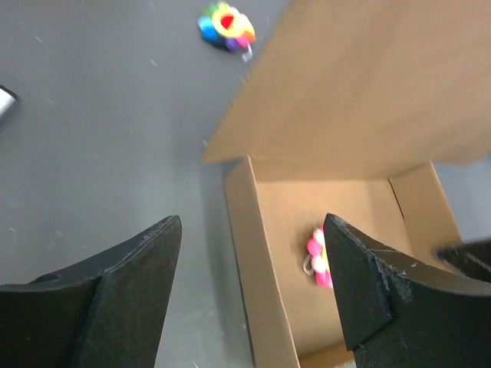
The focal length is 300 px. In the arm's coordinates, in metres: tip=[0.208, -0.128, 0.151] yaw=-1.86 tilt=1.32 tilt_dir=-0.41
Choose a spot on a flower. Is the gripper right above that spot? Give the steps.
Flower: pixel (316, 257)
Where the gripper would land: (182, 265)
Offset right in the picture: about 0.132 m
Offset up in the picture: about 0.015 m
Picture right, in the arm's axes = (cos(yaw), sin(yaw)) = (cos(-1.86), sin(-1.86)) = (-0.285, -0.958)
Picture up, in the arm's axes = (-sin(yaw), cos(yaw)) = (0.958, -0.285)
Move = offset right * picture right + offset up * picture up = 0.132 * (-0.285, -0.958) + 0.015 * (0.958, -0.285) = (-0.023, -0.131) m
Target = tip + move = (0.208, -0.128) + (-0.023, -0.131) = (0.185, -0.259) m
Distance to move = sqrt((-0.023)^2 + (-0.131)^2) = 0.133 m
Lined up (within 0.02 m)? 0.133 >= 0.02, so no
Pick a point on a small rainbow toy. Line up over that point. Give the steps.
Small rainbow toy: pixel (226, 24)
Where the gripper would land: (182, 265)
Offset right in the picture: about 0.020 m
Offset up in the picture: about 0.289 m
Picture right, in the arm's axes = (cos(yaw), sin(yaw)) = (cos(-1.86), sin(-1.86)) = (-0.285, -0.958)
Picture up, in the arm's axes = (-sin(yaw), cos(yaw)) = (0.958, -0.285)
Move = offset right * picture right + offset up * picture up = 0.020 * (-0.285, -0.958) + 0.289 * (0.958, -0.285) = (0.271, -0.102) m
Target = tip + move = (0.208, -0.128) + (0.271, -0.102) = (0.479, -0.230) m
Distance to move = sqrt(0.271^2 + (-0.102)^2) = 0.290 m
Already lined up (within 0.02 m)? 0.290 >= 0.02, so no
